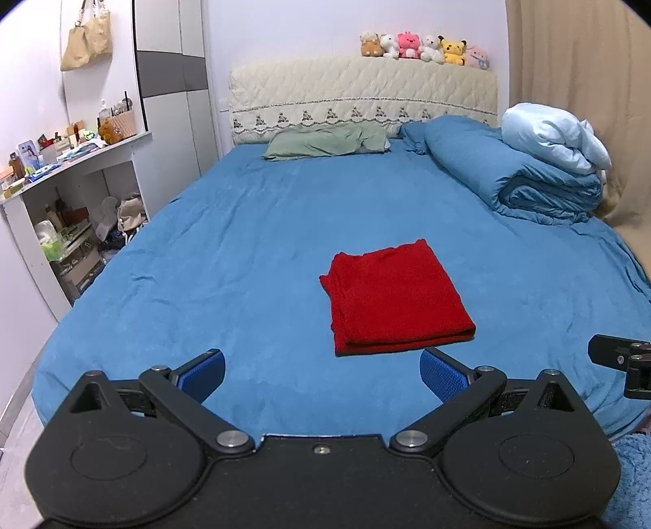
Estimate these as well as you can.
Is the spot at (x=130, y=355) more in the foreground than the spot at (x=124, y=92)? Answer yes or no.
yes
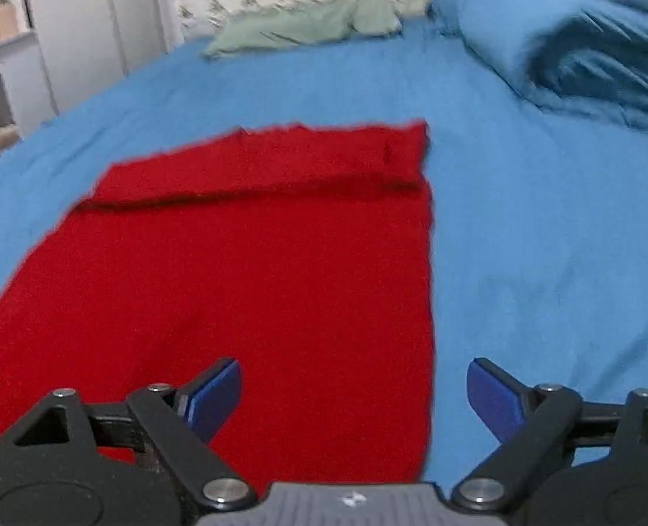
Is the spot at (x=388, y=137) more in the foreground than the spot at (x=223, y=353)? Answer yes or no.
no
